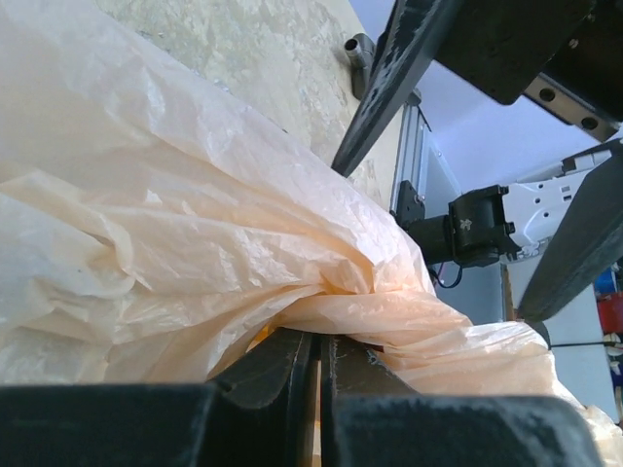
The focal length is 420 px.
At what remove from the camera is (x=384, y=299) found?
104mm

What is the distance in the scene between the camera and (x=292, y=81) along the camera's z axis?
0.44 meters

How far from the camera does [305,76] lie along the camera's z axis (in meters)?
0.46

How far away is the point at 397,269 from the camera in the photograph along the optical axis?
0.11 meters

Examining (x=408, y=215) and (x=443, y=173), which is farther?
(x=443, y=173)

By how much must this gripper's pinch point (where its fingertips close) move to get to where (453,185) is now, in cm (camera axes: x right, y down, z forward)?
(28.2, -12.2, 67.5)

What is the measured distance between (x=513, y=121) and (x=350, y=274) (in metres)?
0.73

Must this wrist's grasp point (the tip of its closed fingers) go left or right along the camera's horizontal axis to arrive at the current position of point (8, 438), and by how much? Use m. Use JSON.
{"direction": "left", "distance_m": 0.026}

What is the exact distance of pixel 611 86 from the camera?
0.501 feet

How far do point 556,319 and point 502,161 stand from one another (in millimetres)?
2232

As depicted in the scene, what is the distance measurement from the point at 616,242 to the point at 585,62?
0.08m

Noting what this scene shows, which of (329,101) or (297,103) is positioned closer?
(297,103)

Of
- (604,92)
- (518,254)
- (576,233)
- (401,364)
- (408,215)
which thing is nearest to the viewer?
(401,364)

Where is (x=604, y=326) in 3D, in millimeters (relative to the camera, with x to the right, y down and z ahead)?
(1868, 592, 2494)

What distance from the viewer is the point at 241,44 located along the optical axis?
38.1 centimetres

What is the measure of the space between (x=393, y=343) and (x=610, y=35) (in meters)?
0.14

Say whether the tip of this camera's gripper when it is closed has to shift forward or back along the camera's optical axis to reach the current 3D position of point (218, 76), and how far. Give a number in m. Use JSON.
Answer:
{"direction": "forward", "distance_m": 0.200}

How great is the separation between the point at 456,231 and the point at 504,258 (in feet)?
0.22

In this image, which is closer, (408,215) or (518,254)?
(518,254)

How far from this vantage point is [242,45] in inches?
15.04

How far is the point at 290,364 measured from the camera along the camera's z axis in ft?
0.28

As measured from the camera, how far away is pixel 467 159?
801mm

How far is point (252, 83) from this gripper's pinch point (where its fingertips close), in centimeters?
29.1

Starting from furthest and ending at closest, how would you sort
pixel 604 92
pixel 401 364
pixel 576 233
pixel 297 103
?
pixel 297 103 → pixel 604 92 → pixel 576 233 → pixel 401 364

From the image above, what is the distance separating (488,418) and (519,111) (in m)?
0.79

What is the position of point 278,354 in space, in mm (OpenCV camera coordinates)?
(-7, 26, 91)

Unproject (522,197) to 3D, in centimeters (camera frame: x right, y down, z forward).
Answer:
(24.0, -4.2, 45.7)
